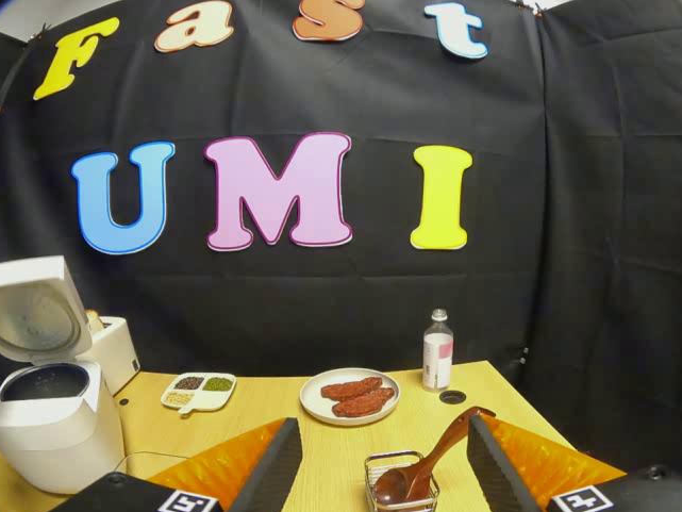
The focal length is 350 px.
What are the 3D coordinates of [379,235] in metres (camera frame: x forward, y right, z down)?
(0.850, 0.095, -0.058)

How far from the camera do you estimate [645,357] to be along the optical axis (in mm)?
559

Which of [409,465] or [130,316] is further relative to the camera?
[130,316]

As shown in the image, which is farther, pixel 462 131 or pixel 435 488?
pixel 462 131

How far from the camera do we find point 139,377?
71.1 centimetres

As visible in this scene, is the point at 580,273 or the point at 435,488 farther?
the point at 580,273

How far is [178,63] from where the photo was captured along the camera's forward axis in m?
0.70

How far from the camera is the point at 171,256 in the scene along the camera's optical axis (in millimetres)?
789

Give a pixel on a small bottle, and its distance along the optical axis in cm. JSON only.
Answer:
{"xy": [438, 348], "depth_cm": 62.6}

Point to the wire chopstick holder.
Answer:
(401, 495)

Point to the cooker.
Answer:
(40,424)

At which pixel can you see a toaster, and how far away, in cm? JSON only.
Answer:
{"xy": [115, 348], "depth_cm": 64.8}

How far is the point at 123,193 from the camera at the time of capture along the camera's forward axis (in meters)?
0.74

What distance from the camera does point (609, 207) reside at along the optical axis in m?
0.70

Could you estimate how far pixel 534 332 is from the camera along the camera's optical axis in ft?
3.03

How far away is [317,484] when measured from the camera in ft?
1.28

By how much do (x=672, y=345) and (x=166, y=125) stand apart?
140.0cm

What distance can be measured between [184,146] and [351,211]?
0.47m

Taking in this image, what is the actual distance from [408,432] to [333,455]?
0.454 feet

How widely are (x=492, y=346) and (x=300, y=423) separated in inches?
25.78

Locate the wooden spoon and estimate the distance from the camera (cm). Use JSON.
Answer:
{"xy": [436, 449], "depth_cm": 28.8}

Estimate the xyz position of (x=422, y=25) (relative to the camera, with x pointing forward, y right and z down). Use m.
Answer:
(0.806, 0.219, -0.821)
